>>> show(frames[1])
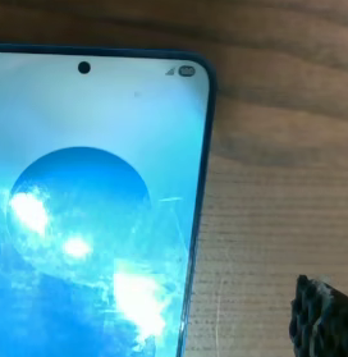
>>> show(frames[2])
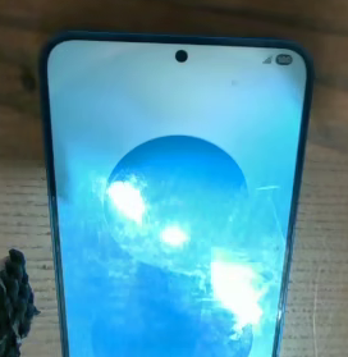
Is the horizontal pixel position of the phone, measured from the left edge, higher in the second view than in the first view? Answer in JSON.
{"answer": "yes"}
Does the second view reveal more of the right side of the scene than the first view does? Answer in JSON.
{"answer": "no"}
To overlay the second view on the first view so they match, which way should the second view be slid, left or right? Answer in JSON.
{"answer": "left"}
